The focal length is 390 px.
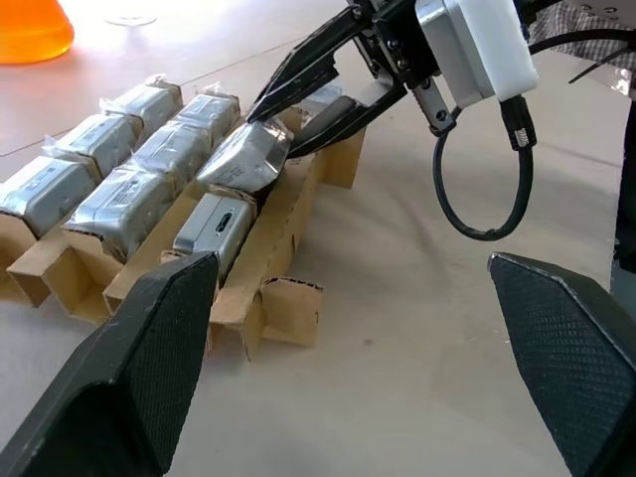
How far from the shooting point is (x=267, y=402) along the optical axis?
6.25 inches

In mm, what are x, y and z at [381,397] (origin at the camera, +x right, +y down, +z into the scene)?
(27, 67, 166)

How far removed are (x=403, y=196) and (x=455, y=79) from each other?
13.4 cm

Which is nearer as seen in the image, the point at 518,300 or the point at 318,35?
the point at 518,300

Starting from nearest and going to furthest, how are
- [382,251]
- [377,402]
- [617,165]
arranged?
[377,402], [382,251], [617,165]

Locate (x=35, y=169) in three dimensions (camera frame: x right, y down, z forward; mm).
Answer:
(-140, -35, 191)

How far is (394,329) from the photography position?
0.192 m

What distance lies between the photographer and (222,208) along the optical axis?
0.188 meters

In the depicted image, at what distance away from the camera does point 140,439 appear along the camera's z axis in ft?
0.204

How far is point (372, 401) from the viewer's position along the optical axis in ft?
0.537

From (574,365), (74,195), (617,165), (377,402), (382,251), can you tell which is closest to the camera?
(574,365)

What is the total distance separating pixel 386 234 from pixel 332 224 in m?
0.034

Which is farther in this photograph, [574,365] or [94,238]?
[94,238]

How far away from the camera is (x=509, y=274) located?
9.2 cm

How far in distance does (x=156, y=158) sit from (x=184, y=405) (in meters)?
0.157

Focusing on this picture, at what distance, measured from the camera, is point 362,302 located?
202mm

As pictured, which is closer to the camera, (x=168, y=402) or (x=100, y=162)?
(x=168, y=402)

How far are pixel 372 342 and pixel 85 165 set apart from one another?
0.171 metres

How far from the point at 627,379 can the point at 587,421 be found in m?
0.013

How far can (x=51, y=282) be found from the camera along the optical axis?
165 mm

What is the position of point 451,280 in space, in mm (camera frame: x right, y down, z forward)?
(76, 23, 220)

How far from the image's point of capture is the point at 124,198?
178 mm

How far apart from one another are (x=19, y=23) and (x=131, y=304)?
406 mm
